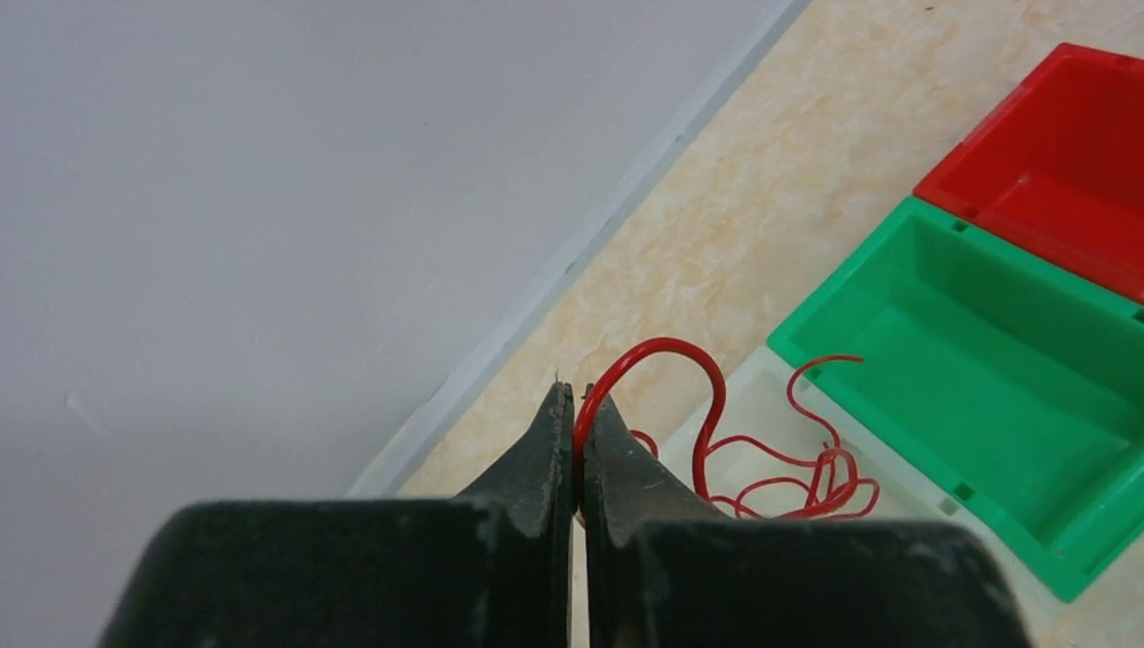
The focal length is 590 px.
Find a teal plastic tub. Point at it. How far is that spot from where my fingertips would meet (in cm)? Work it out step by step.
Where the fingertips would meet: at (581, 400), depth: about 14.9 cm
Teal plastic tub: at (994, 388), depth: about 34.2 cm
Forward = object depth - fingertip depth = 34.2 - 14.9 = 19.3 cm
Right of the fingertips: about 24.5 cm
Down from the fingertips: about 1.9 cm
Total distance = sqrt(forward^2 + right^2 + down^2) = sqrt(19.3^2 + 24.5^2 + 1.9^2) = 31.2 cm
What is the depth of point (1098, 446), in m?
0.31
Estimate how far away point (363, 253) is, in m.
0.44
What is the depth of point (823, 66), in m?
0.50
